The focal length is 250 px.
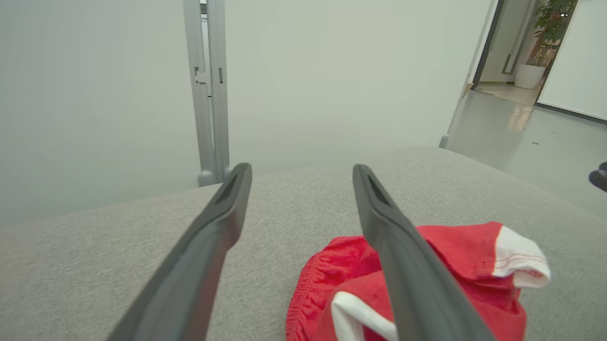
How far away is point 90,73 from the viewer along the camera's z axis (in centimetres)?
44.9

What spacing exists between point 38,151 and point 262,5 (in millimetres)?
556

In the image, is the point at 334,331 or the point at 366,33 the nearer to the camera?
the point at 334,331

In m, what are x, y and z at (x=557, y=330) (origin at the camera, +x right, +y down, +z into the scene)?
(0.229, 0.145, 0.226)

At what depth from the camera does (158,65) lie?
499 millimetres

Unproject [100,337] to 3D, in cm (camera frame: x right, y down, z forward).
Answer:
(-15.1, 12.4, 17.9)

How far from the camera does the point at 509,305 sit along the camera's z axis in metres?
0.137

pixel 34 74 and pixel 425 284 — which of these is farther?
pixel 34 74

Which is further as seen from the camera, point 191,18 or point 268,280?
point 191,18

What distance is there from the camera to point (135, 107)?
0.513m

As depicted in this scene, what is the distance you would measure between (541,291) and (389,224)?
302 millimetres

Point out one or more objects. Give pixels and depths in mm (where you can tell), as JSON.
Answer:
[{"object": "garment", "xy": [459, 281]}, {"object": "grey post", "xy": [216, 79], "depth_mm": 568}]

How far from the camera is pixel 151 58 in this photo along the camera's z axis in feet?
1.598

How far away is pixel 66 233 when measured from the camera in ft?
0.891

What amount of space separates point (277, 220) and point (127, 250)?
16.2cm

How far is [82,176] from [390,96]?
34.95 inches

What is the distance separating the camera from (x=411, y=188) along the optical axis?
0.414 metres

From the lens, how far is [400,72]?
826 millimetres
